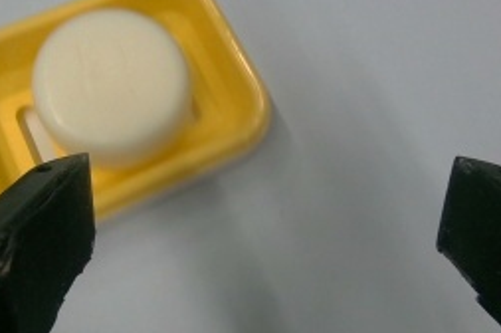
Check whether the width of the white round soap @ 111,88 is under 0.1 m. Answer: yes
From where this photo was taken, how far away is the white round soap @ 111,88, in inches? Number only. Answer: 6.6
